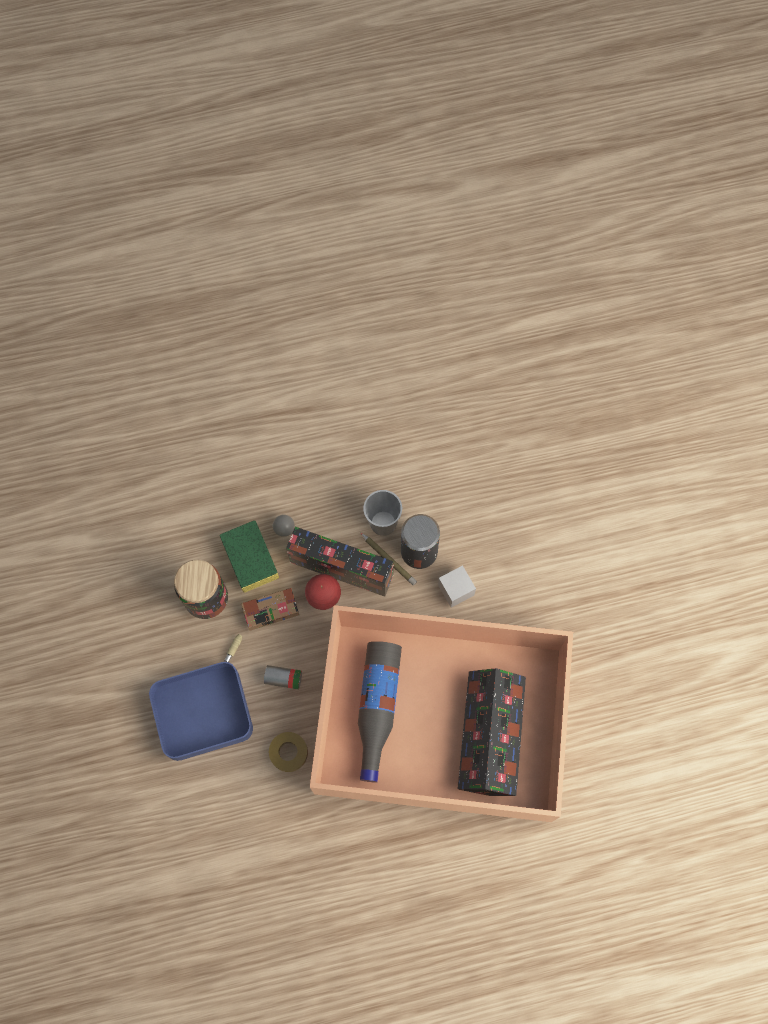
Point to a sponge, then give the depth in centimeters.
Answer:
[249, 556], 213.9 centimeters

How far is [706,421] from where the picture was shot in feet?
7.397

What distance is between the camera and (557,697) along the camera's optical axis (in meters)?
2.067

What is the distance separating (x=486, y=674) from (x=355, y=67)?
1.306 m

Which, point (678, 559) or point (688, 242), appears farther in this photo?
point (688, 242)

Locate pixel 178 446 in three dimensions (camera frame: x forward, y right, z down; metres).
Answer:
(2.248, -0.381, -0.121)

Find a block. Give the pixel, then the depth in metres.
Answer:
(456,586), 2.110 metres

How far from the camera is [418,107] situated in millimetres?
2477

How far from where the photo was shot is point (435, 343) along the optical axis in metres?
2.310

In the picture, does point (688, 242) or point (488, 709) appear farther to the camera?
point (688, 242)

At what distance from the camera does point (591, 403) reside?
226.8cm

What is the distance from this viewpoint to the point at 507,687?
202.1cm

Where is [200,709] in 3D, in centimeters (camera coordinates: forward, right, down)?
(209.1, -31.6, 34.0)

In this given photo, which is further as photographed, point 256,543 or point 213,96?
point 213,96

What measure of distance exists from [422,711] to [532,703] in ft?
0.623

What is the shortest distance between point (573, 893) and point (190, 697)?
722 mm

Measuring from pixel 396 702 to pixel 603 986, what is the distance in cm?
56.4

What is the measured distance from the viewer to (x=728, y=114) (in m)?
2.466

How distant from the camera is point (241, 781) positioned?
6.743ft
